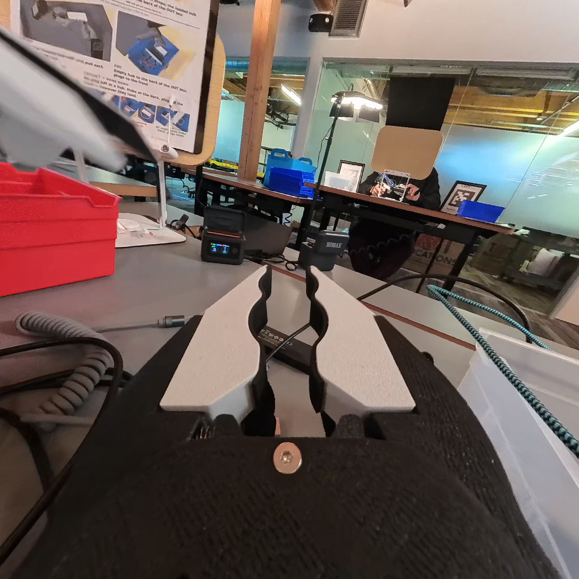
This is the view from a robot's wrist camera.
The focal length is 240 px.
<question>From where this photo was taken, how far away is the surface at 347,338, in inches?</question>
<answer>3.3</answer>
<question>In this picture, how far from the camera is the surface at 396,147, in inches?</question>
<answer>53.9</answer>
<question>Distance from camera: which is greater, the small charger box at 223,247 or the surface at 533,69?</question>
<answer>surface at 533,69</answer>
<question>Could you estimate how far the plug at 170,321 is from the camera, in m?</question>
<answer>0.252</answer>
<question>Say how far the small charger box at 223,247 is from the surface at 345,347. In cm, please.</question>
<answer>38.7</answer>
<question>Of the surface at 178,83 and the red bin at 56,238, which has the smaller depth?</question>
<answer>red bin at 56,238</answer>
